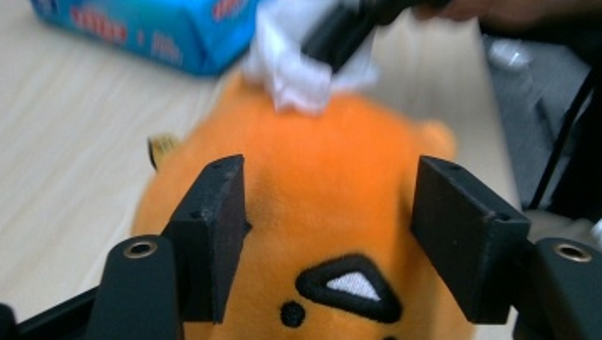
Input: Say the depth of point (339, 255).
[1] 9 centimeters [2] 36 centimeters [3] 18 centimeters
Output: 1
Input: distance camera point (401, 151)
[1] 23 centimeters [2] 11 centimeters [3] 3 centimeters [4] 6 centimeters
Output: 2
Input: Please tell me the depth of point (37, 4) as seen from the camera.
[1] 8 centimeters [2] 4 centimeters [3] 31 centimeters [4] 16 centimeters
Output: 3
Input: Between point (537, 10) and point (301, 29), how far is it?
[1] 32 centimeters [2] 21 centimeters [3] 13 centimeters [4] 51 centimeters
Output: 3
